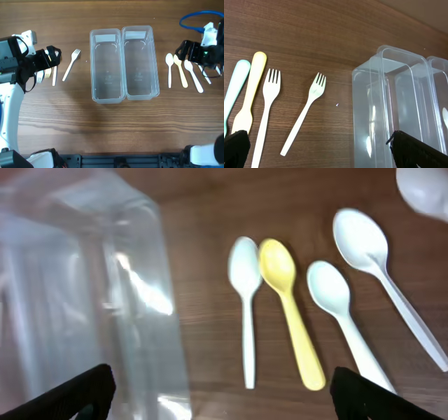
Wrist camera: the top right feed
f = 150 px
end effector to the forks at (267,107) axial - 5.4 inches.
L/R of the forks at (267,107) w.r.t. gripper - Left.
